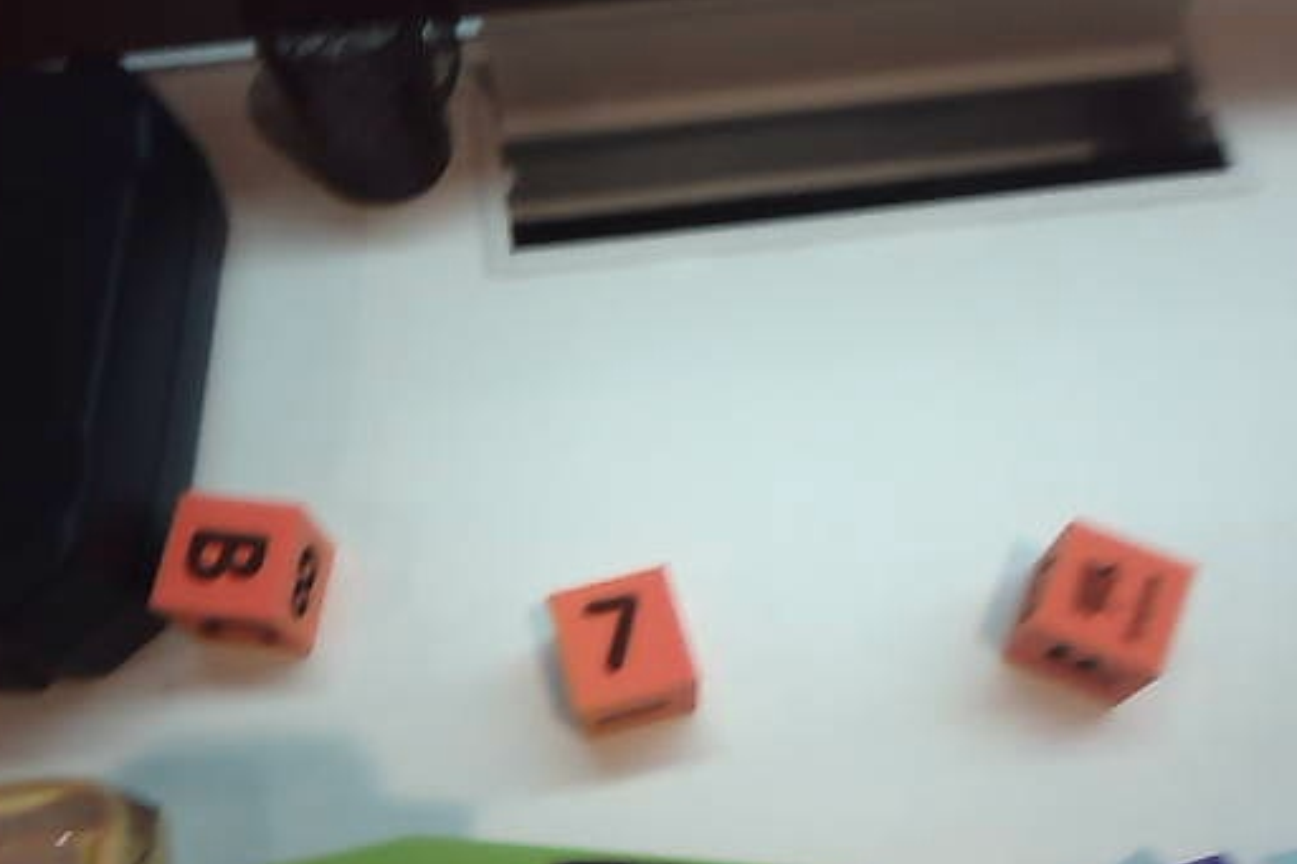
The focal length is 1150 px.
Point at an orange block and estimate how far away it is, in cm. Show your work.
Pixel: (619, 637)
Edge pixels: (564, 667), (684, 637)
Apparent span = √((684 - 564)² + (667 - 637)²) = 124 px
Physical span ≈ 4.9 cm
Distance from the camera = focal length · physical span / apparent span = 1150 · 4.9 / 124 = 45.4 cm
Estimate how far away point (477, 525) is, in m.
0.53
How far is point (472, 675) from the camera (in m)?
0.50
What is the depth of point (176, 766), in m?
0.49
